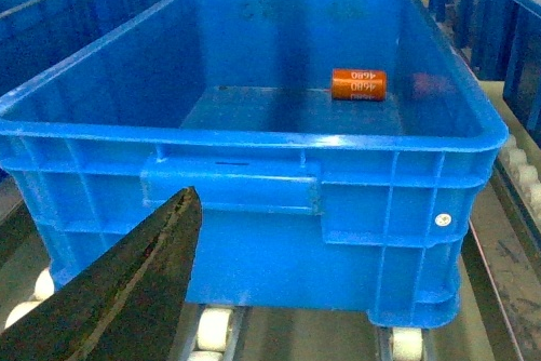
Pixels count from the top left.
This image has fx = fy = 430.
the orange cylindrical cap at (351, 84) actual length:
0.08 metres
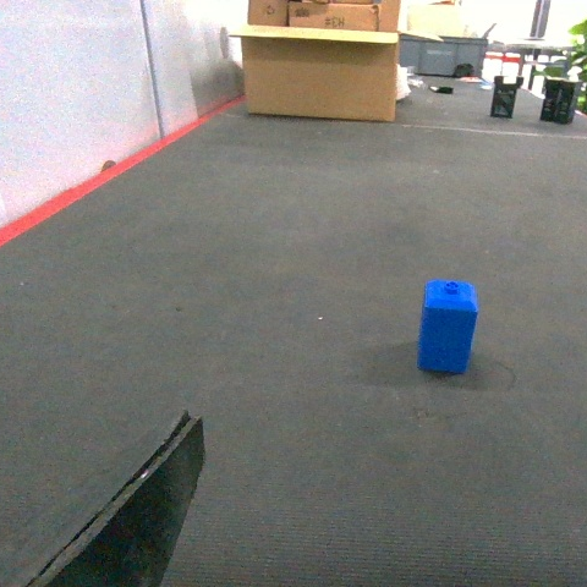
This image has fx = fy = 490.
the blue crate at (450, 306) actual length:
0.08 metres
